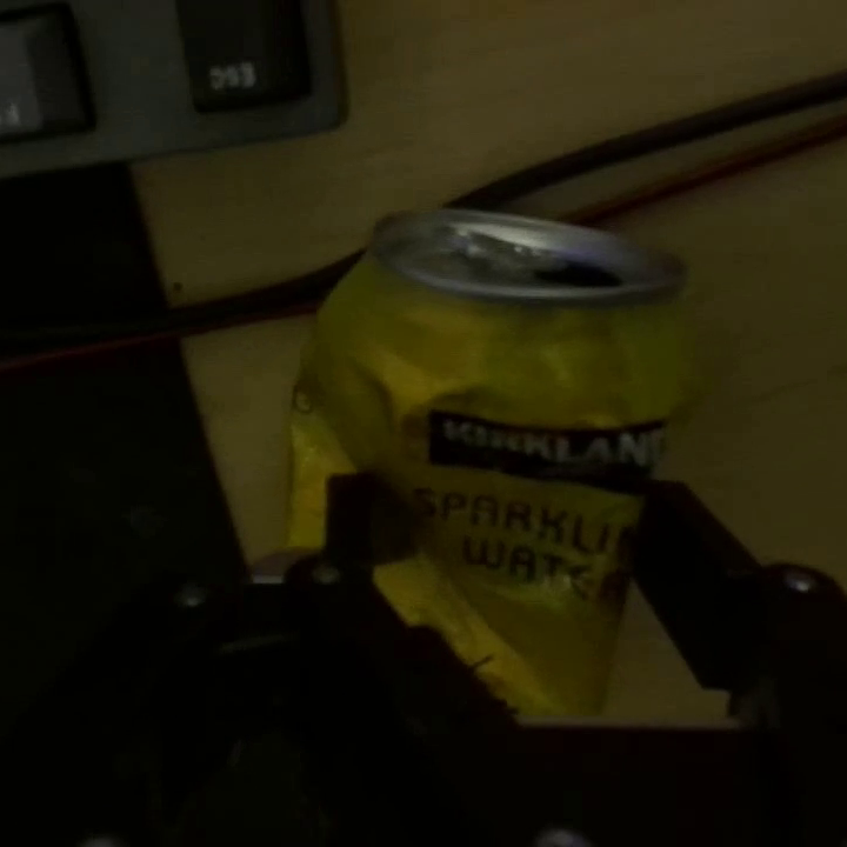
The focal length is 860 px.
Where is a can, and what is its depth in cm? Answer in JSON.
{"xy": [494, 374], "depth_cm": 13.8}
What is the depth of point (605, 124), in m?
0.165
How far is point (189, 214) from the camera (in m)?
0.178
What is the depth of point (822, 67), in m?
0.158
